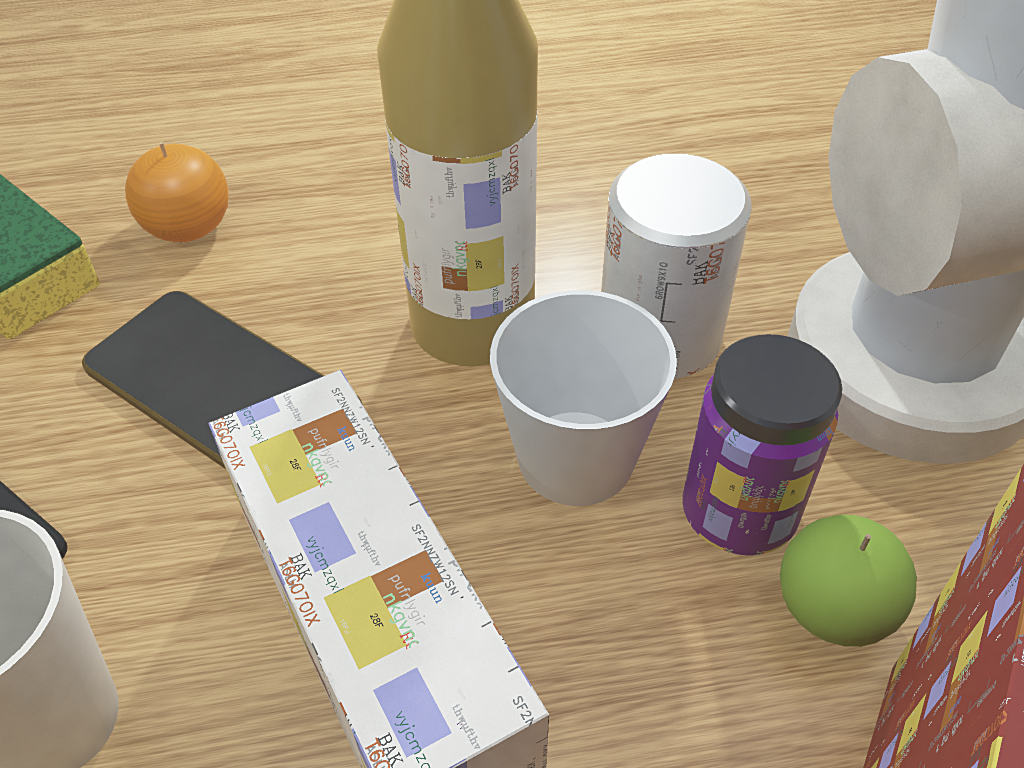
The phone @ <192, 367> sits 586 mm from the camera.
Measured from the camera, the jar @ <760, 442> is 443 mm away.
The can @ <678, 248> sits 505 mm from the camera.
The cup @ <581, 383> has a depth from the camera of 553 mm.
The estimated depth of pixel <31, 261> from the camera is 598 mm.
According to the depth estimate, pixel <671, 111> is 758 mm from the camera.
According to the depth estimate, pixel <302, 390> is 483 mm from the camera.
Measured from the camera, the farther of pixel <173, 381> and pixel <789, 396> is pixel <173, 381>.
